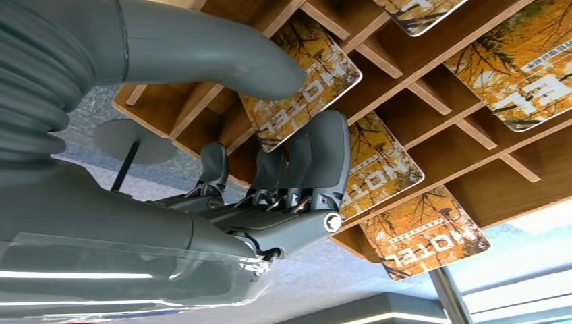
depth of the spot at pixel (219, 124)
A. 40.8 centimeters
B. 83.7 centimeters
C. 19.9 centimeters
C
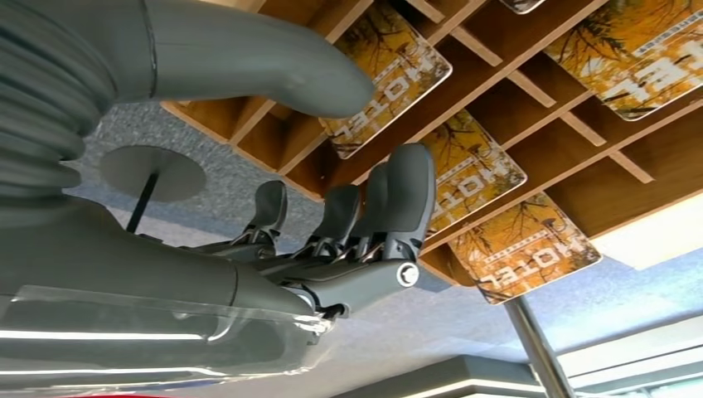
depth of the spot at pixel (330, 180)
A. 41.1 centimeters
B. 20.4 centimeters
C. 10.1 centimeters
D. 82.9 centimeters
B
